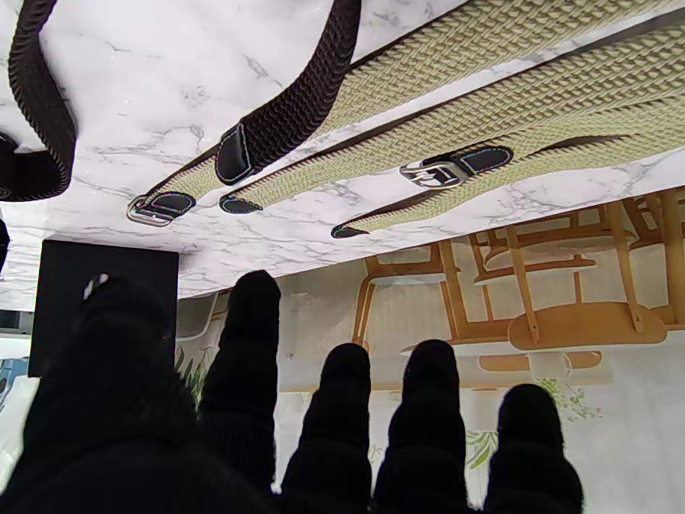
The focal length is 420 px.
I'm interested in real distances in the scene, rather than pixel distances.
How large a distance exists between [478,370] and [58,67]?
58.3 cm

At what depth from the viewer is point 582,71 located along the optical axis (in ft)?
0.717

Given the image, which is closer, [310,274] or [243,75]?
[243,75]

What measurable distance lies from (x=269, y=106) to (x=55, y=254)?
339mm

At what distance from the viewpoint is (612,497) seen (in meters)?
0.495

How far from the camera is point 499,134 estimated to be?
26.4cm

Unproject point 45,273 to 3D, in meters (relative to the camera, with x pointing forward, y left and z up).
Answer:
(0.419, 0.314, -0.017)

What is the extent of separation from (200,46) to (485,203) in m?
0.295

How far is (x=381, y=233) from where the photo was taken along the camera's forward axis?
480 mm

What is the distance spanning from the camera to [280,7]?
0.175 meters

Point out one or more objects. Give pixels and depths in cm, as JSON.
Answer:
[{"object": "tan belts", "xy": [523, 89], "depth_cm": 23.1}, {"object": "dark belt", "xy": [302, 104], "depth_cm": 22.1}]

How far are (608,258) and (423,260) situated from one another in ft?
0.814

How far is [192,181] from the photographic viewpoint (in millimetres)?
314

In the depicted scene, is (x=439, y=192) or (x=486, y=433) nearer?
(x=439, y=192)

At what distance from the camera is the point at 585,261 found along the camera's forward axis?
1.948 feet

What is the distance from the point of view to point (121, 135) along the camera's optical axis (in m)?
0.255

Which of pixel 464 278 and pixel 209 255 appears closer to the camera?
pixel 209 255

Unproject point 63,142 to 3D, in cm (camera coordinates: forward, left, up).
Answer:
(23.6, 16.4, 6.7)
